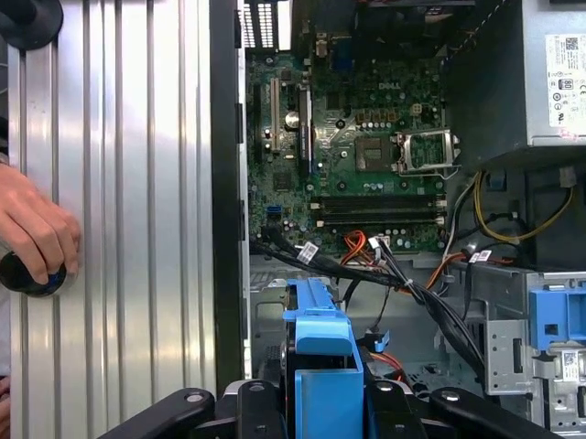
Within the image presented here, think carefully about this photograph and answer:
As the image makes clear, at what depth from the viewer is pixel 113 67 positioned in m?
0.452

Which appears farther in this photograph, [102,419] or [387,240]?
[102,419]

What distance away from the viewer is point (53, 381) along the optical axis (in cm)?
44.3

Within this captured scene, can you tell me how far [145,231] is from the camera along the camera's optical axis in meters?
0.449

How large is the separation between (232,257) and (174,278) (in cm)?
20.3

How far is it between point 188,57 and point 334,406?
1.512 feet

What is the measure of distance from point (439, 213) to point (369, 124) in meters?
0.133

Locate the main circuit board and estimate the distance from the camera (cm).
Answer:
(366, 155), 43.6 cm

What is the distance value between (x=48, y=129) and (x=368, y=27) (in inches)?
15.69

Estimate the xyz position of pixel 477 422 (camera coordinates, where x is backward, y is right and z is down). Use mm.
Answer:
(-97, 51, 54)

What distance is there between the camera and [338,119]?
437 mm

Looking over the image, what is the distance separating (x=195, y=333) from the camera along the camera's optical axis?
448 millimetres

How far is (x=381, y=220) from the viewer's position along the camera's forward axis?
0.422 metres

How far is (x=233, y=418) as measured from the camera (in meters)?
0.103

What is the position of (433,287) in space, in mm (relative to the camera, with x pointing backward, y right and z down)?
(-430, 170, 76)

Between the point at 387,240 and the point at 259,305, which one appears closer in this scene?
the point at 387,240

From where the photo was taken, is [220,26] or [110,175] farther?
[110,175]

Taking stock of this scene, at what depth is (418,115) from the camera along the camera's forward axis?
438 mm
